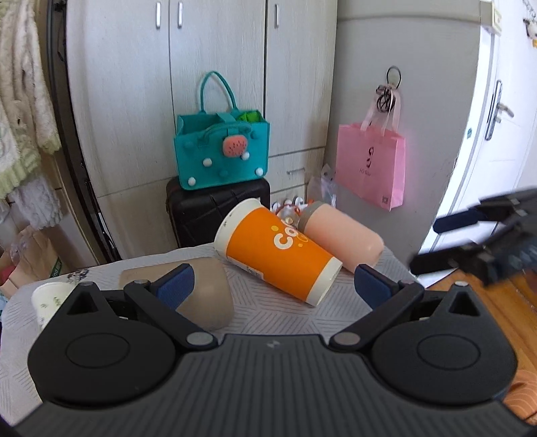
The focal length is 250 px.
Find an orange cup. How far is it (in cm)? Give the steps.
Pixel: (277, 250)
Edge pixels: (225, 218), (328, 290)
Span in pixels = √((328 − 225)² + (290 − 218)²) = 126 px
Real span ≈ 13.9 cm
Distance = focal length × real span / span in pixels = 250 × 13.9 / 126 = 27.6 cm
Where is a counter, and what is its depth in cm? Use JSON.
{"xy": [275, 313], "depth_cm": 26.4}
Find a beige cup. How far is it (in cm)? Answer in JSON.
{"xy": [208, 296], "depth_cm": 21.1}
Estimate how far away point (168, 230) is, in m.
0.988
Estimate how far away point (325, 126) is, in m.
1.124
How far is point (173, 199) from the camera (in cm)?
75.7
